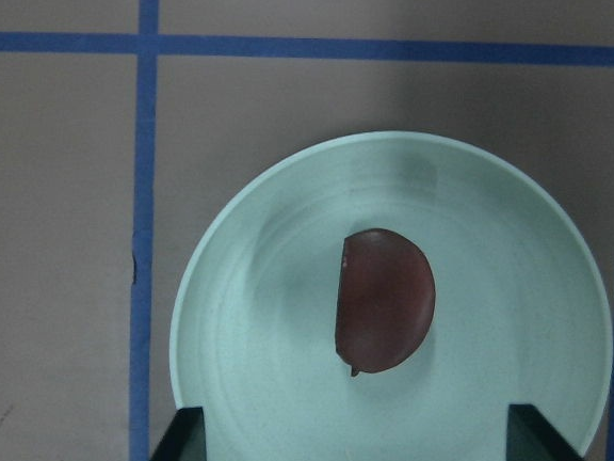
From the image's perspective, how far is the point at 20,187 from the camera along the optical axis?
24.9 cm

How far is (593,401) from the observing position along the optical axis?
0.222m

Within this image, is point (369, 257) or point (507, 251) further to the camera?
point (507, 251)

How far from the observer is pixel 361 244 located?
0.209 metres

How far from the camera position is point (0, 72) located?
0.814 feet

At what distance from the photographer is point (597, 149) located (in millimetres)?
241

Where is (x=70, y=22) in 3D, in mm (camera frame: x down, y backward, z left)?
(-102, -246, 117)

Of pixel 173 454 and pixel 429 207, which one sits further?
pixel 429 207

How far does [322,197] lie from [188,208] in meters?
0.067

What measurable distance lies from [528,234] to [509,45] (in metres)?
0.093

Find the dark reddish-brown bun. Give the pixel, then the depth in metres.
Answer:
(384,300), 0.206 metres

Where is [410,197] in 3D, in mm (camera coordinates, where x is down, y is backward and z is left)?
(-16, -239, -51)

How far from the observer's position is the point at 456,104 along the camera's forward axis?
0.243 metres

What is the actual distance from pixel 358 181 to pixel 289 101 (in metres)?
0.053

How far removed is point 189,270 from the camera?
220mm

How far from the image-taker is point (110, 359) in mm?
250

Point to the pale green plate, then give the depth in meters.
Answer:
(269,303), 0.243 meters

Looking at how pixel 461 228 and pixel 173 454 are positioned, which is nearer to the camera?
pixel 173 454

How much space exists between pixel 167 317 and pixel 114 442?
2.75 inches
